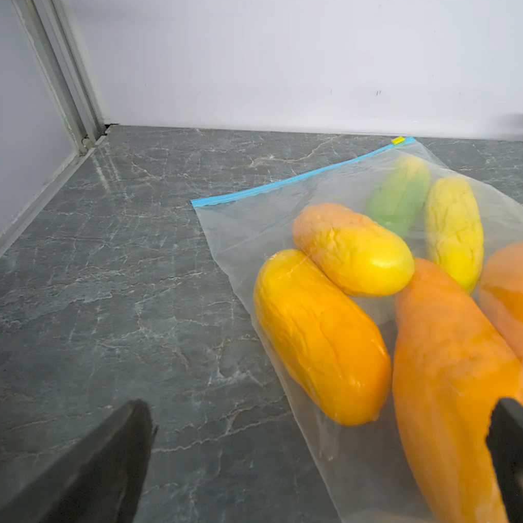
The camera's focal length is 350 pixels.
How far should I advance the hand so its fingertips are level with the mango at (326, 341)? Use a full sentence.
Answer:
The mango at (326, 341) lies ahead of the gripper tips, along the gripper axis, by 87mm.
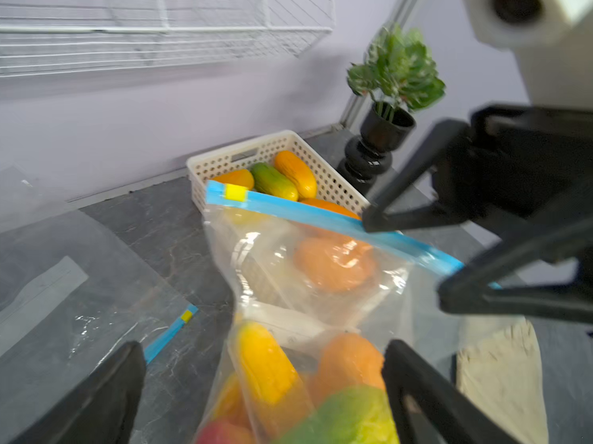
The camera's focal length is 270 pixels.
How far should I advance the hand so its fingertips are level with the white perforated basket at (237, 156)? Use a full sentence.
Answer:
The white perforated basket at (237, 156) lies ahead of the gripper tips, along the gripper axis, by 441mm.
